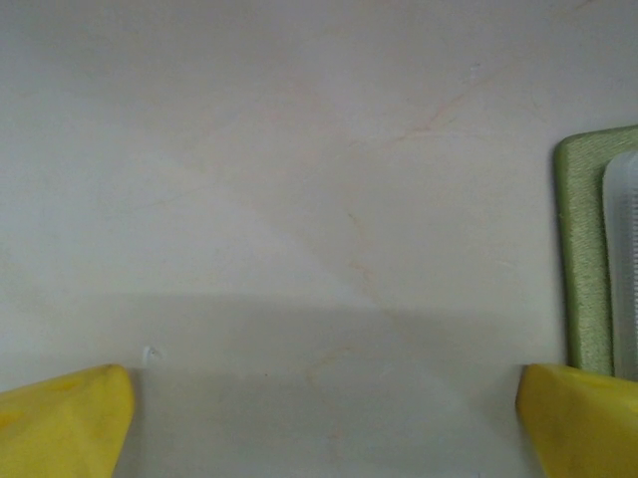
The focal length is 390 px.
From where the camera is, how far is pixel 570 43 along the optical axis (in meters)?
0.083

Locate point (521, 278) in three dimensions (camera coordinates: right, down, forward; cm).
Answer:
(4.6, 0.9, 8.9)

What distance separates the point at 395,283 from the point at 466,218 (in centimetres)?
2.2

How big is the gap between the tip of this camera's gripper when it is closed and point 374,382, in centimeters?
1.2

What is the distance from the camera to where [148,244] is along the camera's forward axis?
0.095 metres

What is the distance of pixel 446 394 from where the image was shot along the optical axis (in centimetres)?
9.4

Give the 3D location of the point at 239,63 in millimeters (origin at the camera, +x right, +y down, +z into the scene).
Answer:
(-18, -40, 88)

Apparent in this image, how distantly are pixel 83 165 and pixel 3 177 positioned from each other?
21 millimetres

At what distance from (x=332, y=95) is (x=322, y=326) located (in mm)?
54

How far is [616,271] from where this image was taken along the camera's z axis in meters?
0.086

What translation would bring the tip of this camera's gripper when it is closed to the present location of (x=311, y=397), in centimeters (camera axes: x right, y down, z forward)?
(-0.4, 0.5, 0.3)

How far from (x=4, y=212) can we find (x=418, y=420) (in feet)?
0.377

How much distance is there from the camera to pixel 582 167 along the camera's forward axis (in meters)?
0.085

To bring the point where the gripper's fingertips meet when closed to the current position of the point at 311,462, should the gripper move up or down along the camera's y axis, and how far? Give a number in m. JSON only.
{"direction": "down", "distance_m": 0.022}

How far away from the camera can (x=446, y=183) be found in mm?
88

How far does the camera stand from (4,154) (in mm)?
95

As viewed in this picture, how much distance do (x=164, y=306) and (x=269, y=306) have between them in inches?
1.04

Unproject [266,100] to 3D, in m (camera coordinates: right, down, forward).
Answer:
(-0.012, -0.031, 0.089)

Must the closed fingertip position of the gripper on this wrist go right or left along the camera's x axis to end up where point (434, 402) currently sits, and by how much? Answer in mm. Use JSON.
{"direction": "right", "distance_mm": 26}

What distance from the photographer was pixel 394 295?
0.092 meters

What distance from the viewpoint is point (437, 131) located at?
8.7cm
